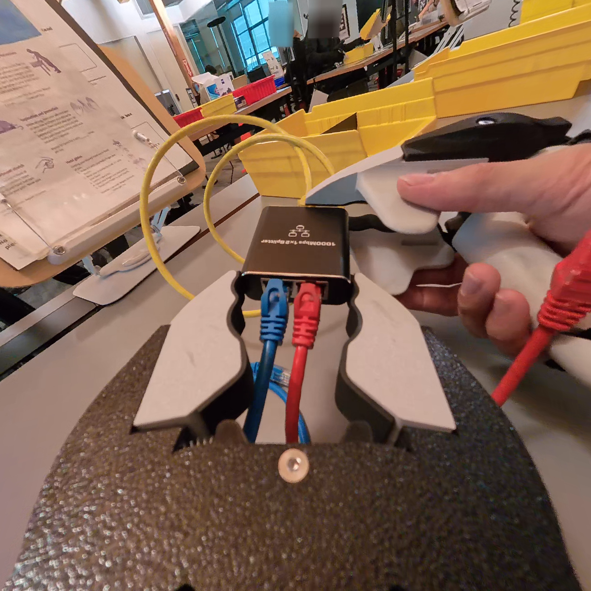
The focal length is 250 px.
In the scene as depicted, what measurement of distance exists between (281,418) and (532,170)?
0.637ft

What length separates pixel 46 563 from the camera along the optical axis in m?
0.04

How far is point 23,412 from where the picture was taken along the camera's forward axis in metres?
0.27

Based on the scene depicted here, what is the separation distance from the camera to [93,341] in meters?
0.33

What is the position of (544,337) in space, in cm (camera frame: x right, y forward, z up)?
(9.0, 9.0, -1.5)

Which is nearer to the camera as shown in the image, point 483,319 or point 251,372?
point 251,372

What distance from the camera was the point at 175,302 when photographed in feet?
1.12

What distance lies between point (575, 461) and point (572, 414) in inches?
0.99

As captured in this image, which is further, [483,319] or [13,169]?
[13,169]

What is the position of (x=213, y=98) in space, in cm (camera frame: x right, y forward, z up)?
(-67.1, 201.9, 160.3)

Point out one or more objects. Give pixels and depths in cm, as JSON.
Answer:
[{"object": "tilted printed sheet", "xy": [73, 137], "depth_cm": 33.6}]

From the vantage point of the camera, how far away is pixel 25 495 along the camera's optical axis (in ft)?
0.66

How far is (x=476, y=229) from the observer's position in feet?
0.42

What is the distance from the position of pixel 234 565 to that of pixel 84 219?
0.41 m

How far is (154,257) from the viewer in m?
0.19

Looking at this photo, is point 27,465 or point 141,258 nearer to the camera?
point 27,465

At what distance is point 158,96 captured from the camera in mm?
2977

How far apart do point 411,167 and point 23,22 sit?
1.775 ft
